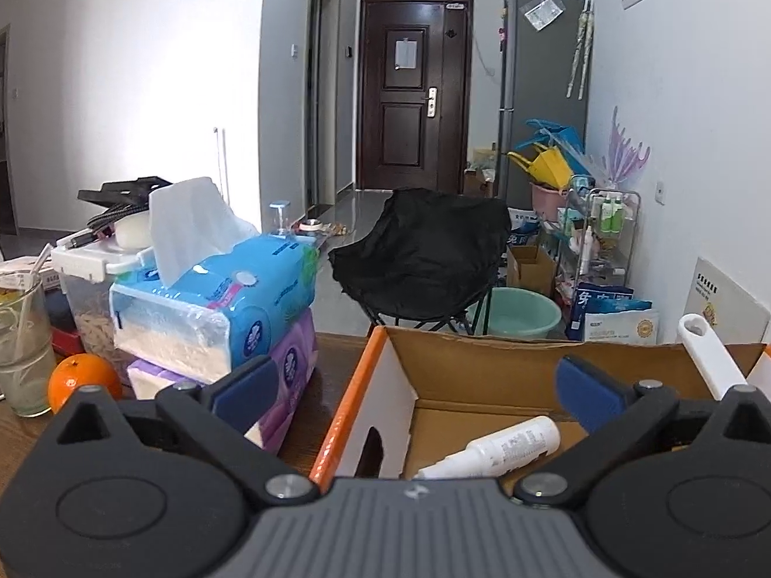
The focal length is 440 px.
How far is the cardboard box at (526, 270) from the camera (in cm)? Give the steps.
Real size ~ 23.9 cm
Edges: (507, 270), (554, 270)
Apparent size = 554 - 507 = 47 px
Depth = focal length * real size / apparent size = 440 * 23.9 / 47 = 223.7 cm
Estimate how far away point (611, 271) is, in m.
1.822
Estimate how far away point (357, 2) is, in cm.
404.5
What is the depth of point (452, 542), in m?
0.047
